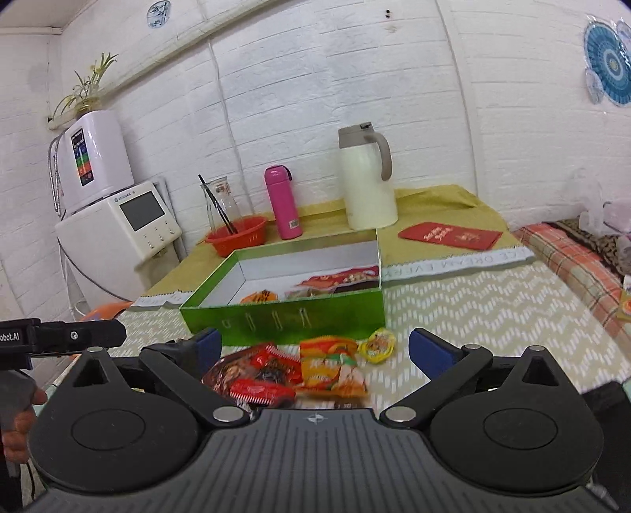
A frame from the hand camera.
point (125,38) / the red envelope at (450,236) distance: 1231 millimetres
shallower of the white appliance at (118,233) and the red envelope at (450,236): The red envelope
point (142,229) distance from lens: 762 millimetres
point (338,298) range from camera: 322 millimetres
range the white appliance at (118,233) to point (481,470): 906 millimetres
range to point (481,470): 35 millimetres
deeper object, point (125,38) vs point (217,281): Point (125,38)
